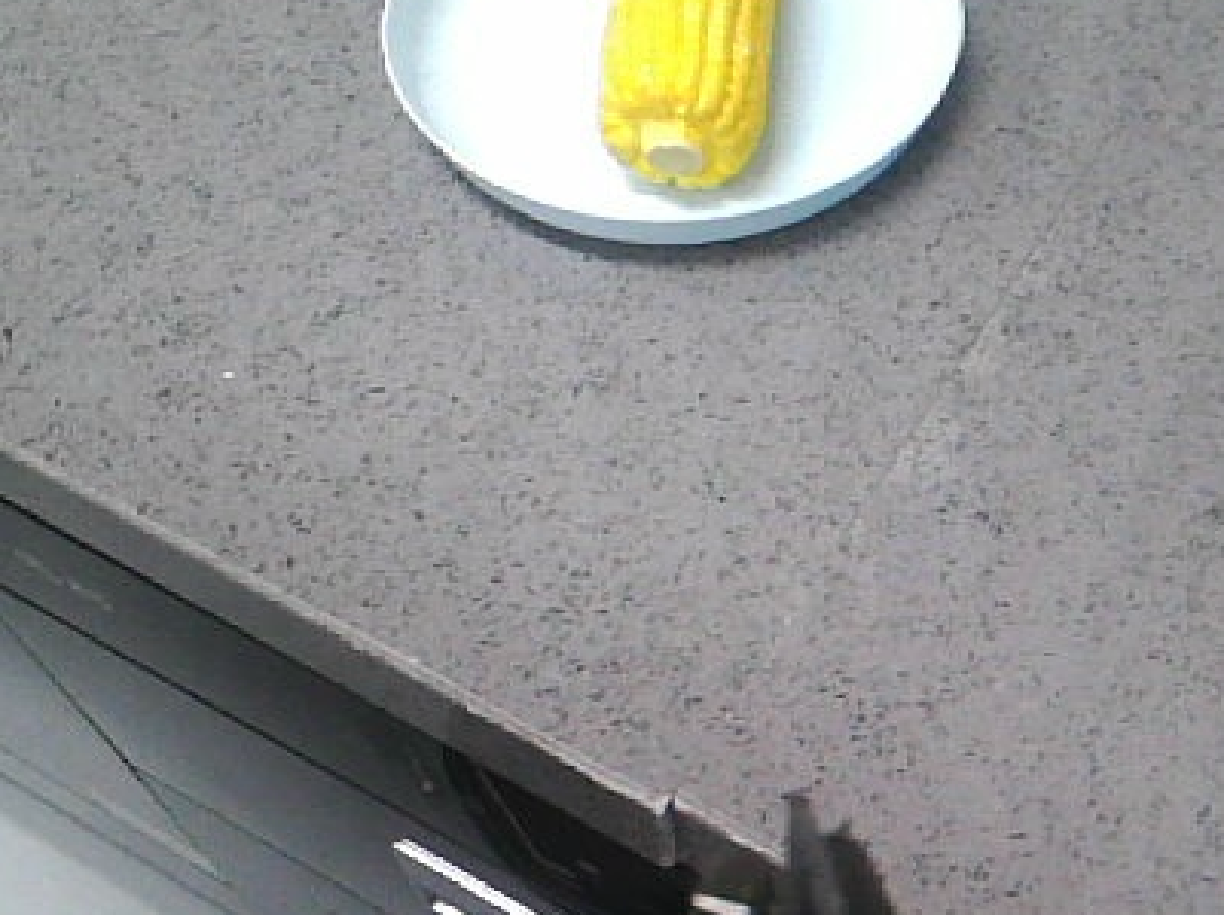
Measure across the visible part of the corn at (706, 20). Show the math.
Actual span ≈ 5.0 cm
Endpoints: (610, 9), (777, 29)
Span in pixels = √((777 - 610)² + (29 - 9)²) = 168 px
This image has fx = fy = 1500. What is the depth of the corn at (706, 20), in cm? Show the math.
Depth = focal length · actual span / span in pixels = 1500 · 5.0 / 168 = 44.6 cm
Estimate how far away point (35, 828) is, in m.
1.21
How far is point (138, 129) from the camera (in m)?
0.48
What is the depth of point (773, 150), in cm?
47.0
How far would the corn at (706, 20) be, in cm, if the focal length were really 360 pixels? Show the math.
Depth = focal length · actual span / span in pixels = 360 · 5.0 / 168 = 10.7 cm
